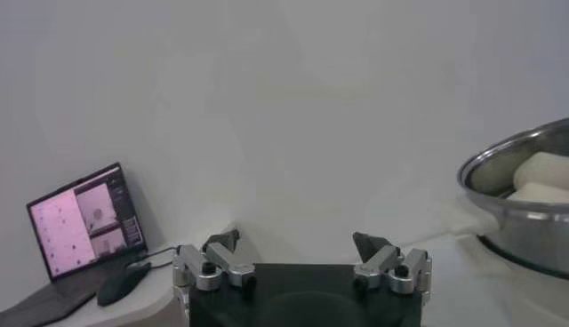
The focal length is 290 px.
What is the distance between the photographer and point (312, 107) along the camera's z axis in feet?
2.257

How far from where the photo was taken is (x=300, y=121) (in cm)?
69.9

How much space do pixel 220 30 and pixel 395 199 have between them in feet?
1.911

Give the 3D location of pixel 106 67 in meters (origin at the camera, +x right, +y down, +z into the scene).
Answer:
(-0.494, -0.268, 0.795)

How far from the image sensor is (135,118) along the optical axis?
0.795 metres

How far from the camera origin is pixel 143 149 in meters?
0.803

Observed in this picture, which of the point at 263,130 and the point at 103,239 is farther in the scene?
the point at 103,239

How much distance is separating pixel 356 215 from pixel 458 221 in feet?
1.224

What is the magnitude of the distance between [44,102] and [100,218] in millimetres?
389

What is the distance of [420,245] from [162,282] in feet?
1.799

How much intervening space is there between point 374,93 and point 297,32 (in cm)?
22.7

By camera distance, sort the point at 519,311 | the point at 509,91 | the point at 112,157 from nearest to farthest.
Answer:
the point at 519,311
the point at 509,91
the point at 112,157

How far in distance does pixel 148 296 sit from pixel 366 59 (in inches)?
24.80

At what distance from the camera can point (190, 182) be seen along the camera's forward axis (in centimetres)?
78.5

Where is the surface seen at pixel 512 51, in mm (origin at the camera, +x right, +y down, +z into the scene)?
(455, -227, 581)

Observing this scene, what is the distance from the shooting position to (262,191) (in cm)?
74.4

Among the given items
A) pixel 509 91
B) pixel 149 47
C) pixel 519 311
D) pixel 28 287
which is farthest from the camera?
pixel 28 287

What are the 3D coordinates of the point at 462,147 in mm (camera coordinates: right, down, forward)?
(384, -37, 631)

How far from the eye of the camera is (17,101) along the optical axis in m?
0.883

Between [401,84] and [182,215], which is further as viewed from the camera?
[182,215]

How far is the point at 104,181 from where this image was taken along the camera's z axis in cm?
80.2

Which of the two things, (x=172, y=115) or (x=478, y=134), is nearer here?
(x=478, y=134)

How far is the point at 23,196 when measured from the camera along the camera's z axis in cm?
92.8
